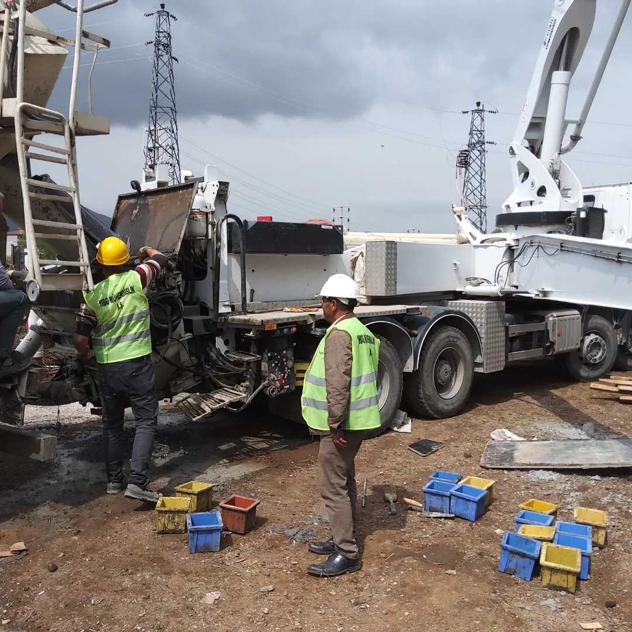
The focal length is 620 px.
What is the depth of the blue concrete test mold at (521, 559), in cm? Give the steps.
Opposite edges: (524, 536), (510, 575)
Actual size ≈ 24.8 cm
Size in pixels = √((524 - 510)² + (575 - 536)²) = 41 px
Distance = focal length · actual size / size in pixels = 620 · 24.8 / 41 = 375.0 cm
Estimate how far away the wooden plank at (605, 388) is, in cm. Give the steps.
Opposite edges: (589, 386), (618, 388)
Actual size ≈ 39.8 cm
Size in pixels = √((618 - 589)² + (388 - 386)²) = 29 px
Distance = focal length · actual size / size in pixels = 620 · 39.8 / 29 = 850.9 cm
